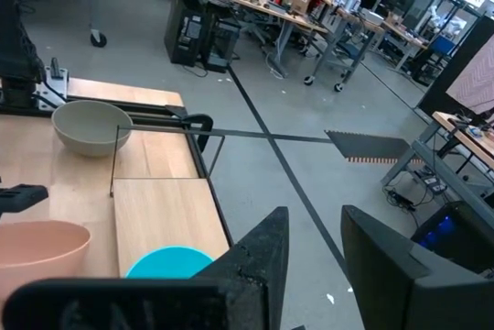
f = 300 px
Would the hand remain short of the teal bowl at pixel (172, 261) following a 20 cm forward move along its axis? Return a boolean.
True
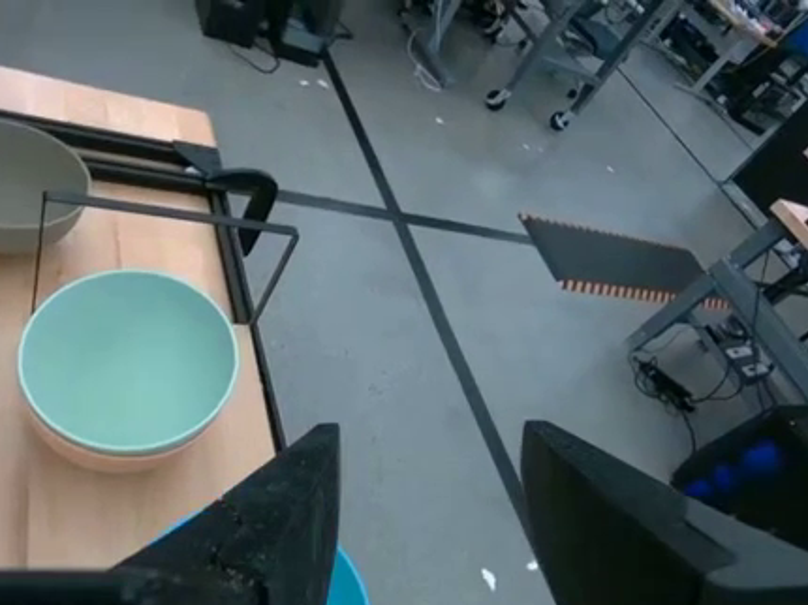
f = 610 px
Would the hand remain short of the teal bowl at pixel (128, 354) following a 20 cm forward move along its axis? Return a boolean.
True
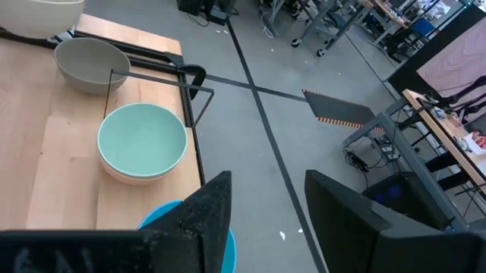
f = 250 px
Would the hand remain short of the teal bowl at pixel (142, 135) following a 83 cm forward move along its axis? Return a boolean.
False
